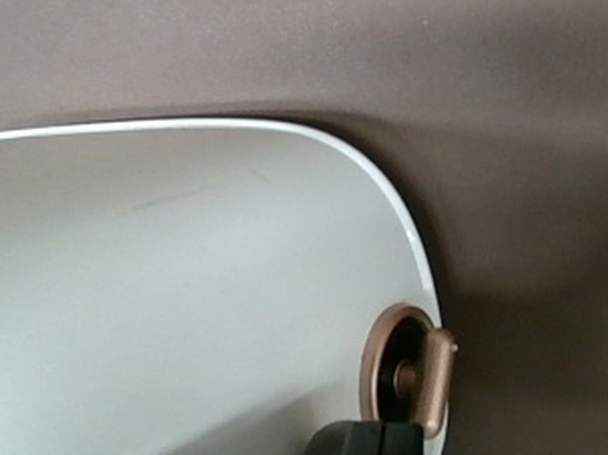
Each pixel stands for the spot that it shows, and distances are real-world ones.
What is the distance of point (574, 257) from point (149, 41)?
0.541 ft

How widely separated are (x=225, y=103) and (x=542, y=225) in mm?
117

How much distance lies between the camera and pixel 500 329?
0.24m

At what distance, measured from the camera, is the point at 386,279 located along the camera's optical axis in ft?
0.69

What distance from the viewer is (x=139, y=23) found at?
282 millimetres

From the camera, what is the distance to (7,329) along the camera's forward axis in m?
0.15

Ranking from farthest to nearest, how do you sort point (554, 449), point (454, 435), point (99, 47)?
1. point (99, 47)
2. point (454, 435)
3. point (554, 449)

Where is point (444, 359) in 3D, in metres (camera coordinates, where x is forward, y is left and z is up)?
(0.208, -0.038, -0.036)

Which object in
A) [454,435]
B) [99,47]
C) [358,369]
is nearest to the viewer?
[358,369]

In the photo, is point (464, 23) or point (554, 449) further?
point (554, 449)

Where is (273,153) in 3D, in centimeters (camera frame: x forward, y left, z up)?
(22.5, 0.8, 2.1)

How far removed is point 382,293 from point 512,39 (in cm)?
8.0

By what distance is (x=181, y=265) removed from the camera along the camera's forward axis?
0.572ft

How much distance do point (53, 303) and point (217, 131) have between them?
10.7 centimetres

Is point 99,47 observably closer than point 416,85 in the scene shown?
No

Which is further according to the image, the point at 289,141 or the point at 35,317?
the point at 289,141

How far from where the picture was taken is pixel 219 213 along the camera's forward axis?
19.3 centimetres

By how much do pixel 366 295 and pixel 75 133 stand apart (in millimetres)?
140

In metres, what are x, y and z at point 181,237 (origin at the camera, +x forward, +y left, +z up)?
(0.181, 0.026, -0.002)

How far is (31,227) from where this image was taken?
17.4 cm

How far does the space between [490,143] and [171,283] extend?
10.4 cm

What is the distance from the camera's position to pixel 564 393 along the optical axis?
0.23 m

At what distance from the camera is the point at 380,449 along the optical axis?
141 mm
